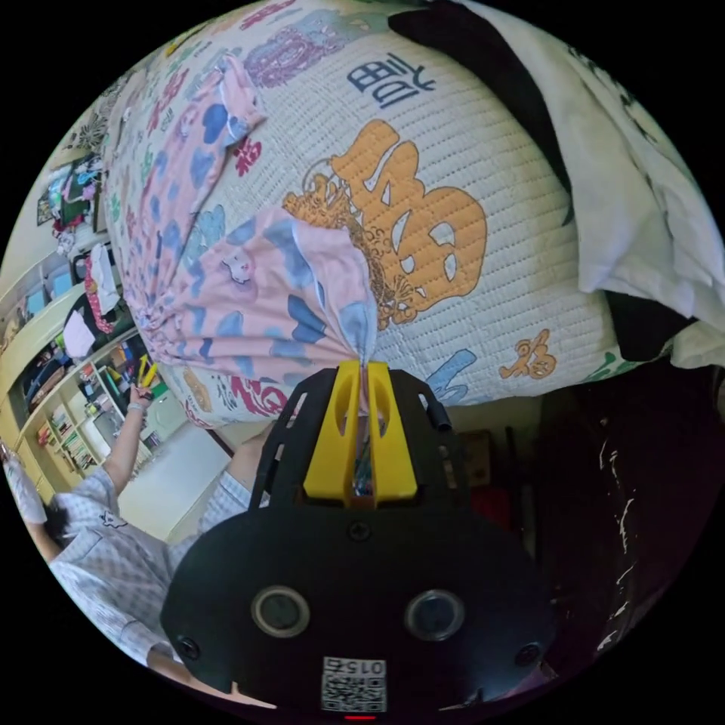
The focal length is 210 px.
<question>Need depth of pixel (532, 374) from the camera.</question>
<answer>Approximately 156 millimetres.</answer>
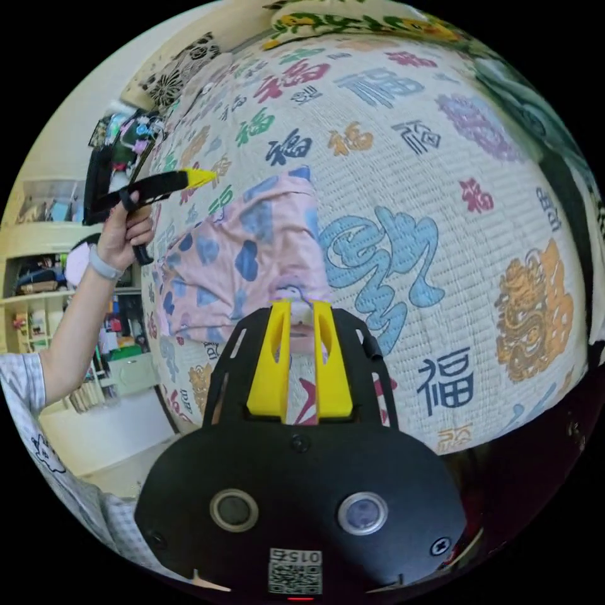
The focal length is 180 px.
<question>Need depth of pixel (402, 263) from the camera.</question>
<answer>Approximately 163 millimetres.</answer>
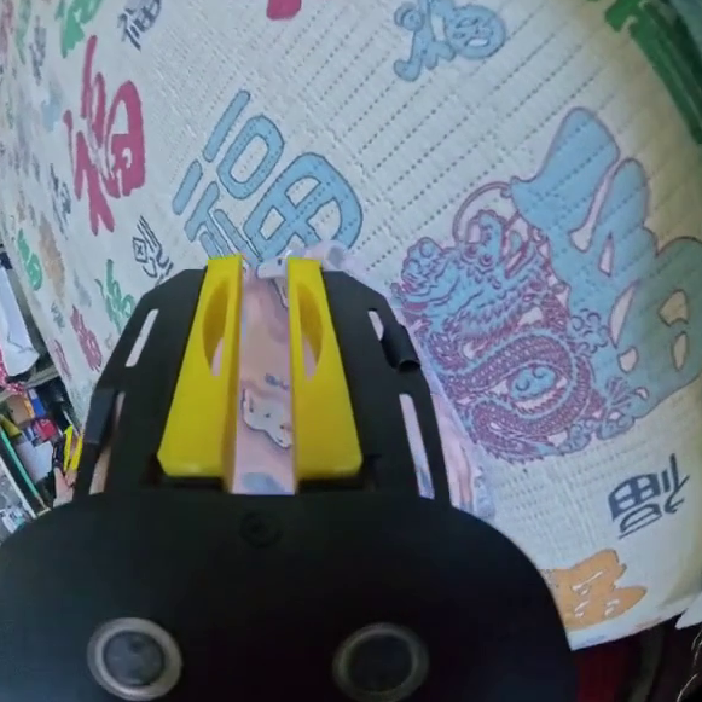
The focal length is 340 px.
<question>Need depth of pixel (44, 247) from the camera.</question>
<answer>Approximately 445 millimetres.</answer>
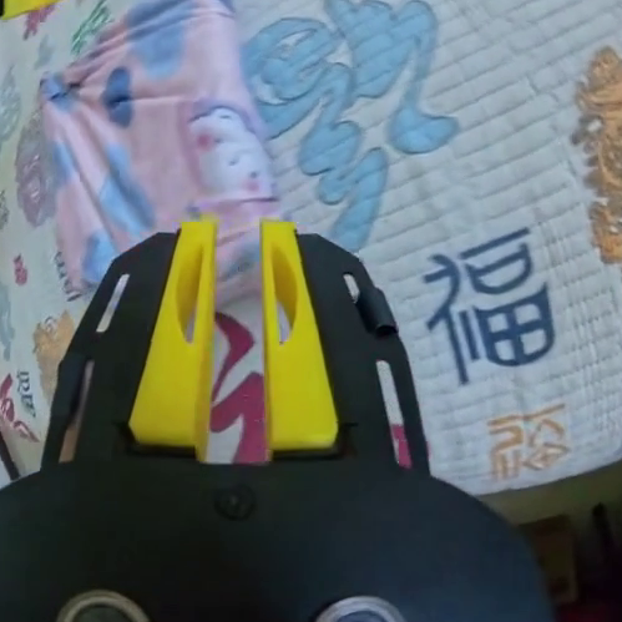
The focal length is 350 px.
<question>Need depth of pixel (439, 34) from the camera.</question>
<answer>Approximately 153 millimetres.</answer>
